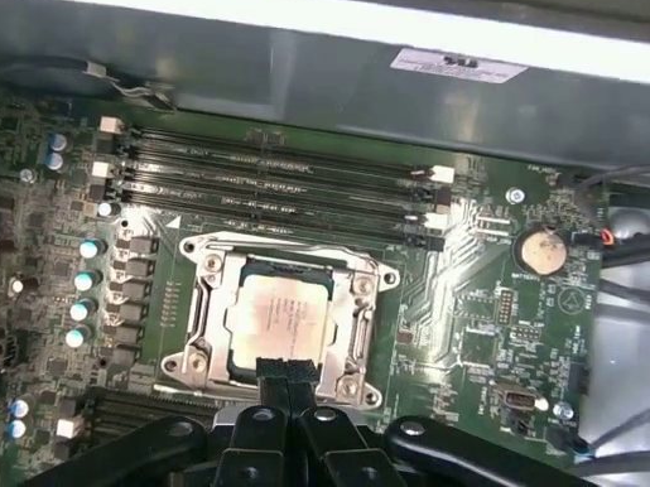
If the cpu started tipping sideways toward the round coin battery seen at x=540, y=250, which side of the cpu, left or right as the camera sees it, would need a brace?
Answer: right
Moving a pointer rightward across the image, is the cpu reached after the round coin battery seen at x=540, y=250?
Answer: no
